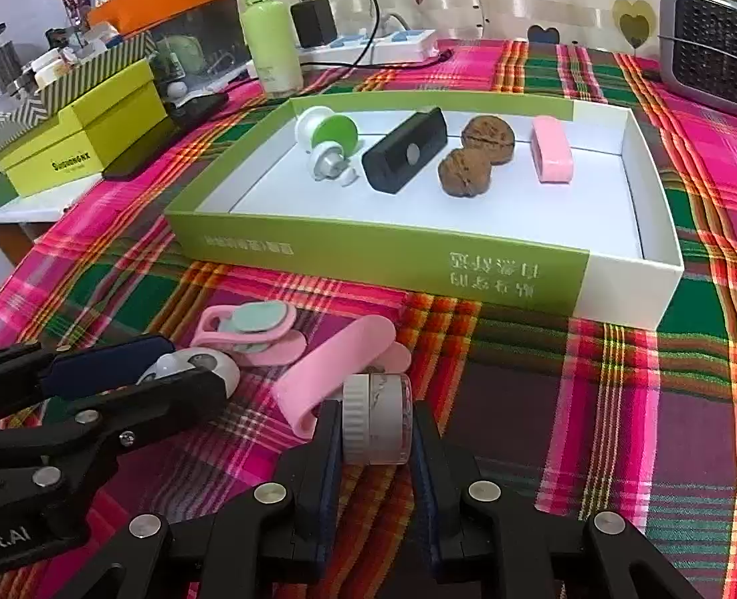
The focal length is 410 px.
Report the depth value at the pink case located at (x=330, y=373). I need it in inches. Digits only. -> 5.1
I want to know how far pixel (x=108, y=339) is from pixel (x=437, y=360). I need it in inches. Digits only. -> 7.0
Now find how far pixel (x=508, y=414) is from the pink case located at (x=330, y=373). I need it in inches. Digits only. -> 2.4
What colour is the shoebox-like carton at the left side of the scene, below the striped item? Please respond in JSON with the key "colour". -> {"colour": "yellow-green"}
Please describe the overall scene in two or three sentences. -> A black robotic gripper holds a small, round white and clear object in the foreground, with another black gripper arm visible at the left. Behind it, a shallow green and white box contains two walnuts, a black rectangular object, a pink object and some white and green items. Further pink strap-like items lie in front of the box, and a bottle, a power strip and other belongings appear in the background.
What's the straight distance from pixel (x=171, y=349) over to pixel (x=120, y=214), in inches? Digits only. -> 8.3
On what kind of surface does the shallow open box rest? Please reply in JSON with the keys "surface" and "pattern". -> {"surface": "cloth-covered table", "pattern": "multicoloured plaid"}
